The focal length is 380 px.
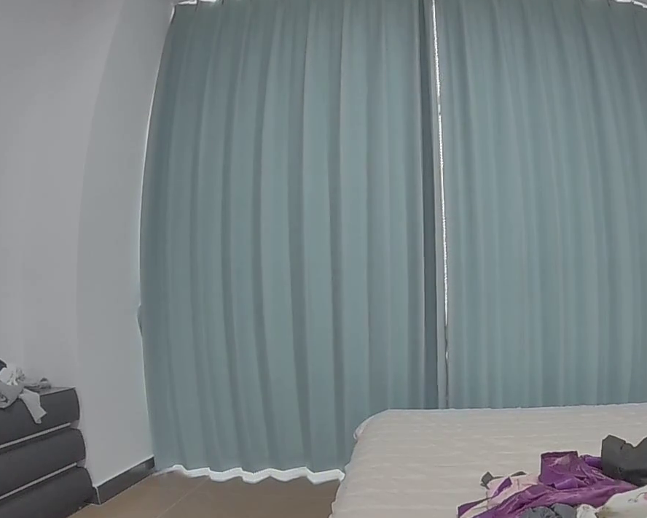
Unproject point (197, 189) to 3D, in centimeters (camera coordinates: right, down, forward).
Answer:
(-68.9, -39.4, 213.3)

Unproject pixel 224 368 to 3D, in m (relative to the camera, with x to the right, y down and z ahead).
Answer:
(-0.542, 0.557, 1.960)

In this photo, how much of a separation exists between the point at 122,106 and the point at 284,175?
1.00m

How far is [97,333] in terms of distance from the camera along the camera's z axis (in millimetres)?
1740

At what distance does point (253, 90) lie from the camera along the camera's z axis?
2.17m

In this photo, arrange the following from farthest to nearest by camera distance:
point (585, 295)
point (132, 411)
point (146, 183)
1. point (146, 183)
2. point (132, 411)
3. point (585, 295)

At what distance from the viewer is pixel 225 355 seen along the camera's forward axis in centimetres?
196.7

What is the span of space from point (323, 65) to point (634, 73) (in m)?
1.81

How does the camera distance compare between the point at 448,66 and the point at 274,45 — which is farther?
the point at 274,45

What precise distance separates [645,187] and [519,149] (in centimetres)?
74.9

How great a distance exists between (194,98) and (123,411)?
1762 mm

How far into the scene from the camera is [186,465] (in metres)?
1.92

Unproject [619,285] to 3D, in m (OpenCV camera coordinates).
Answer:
(1.491, 0.056, 1.566)

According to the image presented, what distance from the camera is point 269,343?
1925 mm

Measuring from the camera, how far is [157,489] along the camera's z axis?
1.70 meters

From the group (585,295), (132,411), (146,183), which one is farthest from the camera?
(146,183)

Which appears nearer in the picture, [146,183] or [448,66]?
[448,66]

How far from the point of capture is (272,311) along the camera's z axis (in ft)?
6.38

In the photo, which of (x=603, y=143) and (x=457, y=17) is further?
(x=457, y=17)

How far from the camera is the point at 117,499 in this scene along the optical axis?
1552 millimetres

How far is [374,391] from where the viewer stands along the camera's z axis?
1.74 meters

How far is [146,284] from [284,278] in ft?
2.63

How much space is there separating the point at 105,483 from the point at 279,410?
3.160 ft
